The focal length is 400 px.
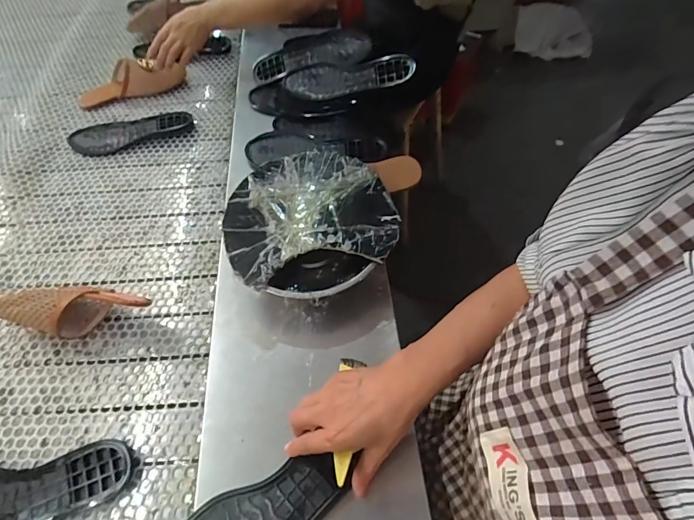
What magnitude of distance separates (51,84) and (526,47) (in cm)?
228.7

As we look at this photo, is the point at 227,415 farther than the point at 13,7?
No

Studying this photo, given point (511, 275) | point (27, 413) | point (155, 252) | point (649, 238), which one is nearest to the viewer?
point (649, 238)

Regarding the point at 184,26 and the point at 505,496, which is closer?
the point at 505,496

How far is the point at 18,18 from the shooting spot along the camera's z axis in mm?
1137

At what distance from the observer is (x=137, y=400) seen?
1.665 feet

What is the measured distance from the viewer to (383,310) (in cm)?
56.0

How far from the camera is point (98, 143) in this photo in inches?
30.87

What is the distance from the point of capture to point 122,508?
44.2cm

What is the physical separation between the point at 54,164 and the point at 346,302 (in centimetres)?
65.2

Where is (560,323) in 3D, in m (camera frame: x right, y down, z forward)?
(0.140, 0.042, 0.277)

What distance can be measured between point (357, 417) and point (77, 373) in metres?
0.405

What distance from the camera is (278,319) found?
0.549 metres

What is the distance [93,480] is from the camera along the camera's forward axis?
1.460ft

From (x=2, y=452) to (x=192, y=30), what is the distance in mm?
810

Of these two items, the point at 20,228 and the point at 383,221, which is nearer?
the point at 383,221

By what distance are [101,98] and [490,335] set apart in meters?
0.951

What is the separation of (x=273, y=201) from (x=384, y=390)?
1.007 feet

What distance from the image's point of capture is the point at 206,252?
644 millimetres

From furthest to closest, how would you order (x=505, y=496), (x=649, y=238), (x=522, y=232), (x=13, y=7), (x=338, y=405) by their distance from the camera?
(x=522, y=232)
(x=13, y=7)
(x=338, y=405)
(x=505, y=496)
(x=649, y=238)

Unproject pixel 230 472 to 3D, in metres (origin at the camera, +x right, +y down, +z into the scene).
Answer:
(-0.131, 0.238, 0.443)

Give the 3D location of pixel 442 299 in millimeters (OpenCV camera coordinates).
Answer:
(351, 147, 1534)

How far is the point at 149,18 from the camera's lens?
1.005m
